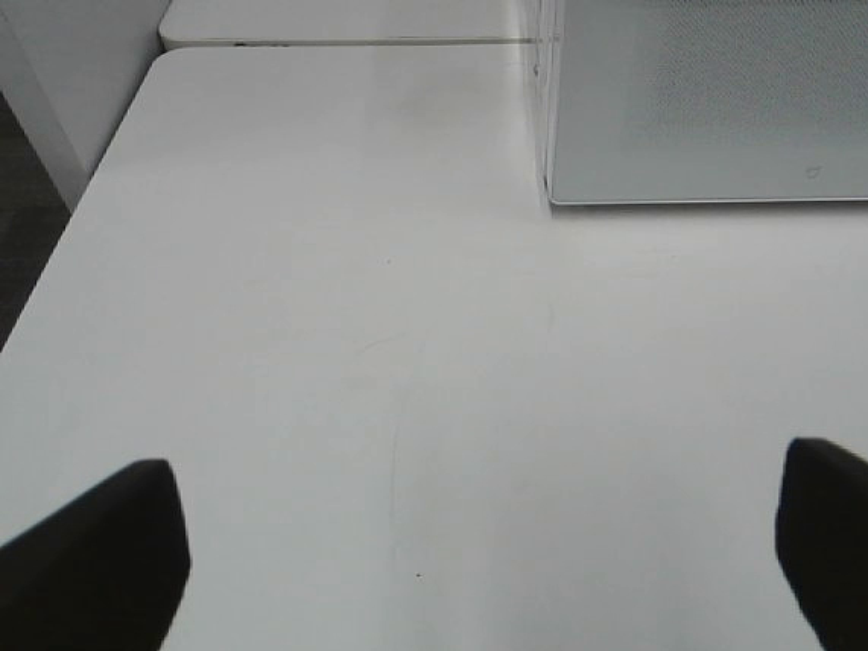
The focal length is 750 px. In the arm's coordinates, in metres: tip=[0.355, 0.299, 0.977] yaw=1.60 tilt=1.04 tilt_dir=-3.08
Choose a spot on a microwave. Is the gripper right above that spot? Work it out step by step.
Microwave: pixel (671, 99)
Going straight down, the gripper lands: below the image
Gap right in the image ≈ 0.111 m
Gap up in the image ≈ 0.354 m
Image right, in the arm's axes = (cos(yaw), sin(yaw)) = (cos(1.60), sin(1.60)) = (-0.029, 1.000)
Image up, in the arm's axes = (-sin(yaw), cos(yaw)) = (-1.000, -0.029)
Move = gap right × image right + gap up × image up = 0.111 × (-0.029, 1.000) + 0.354 × (-1.000, -0.029) = (-0.357, 0.101) m
Target = tip + move = (0.355, 0.299) + (-0.357, 0.101) = (-0.002, 0.400) m
Distance to move = √((-0.357)² + 0.101²) = 0.371 m
Lined up (within 0.02 m)? 0.371 ≥ 0.02, so no
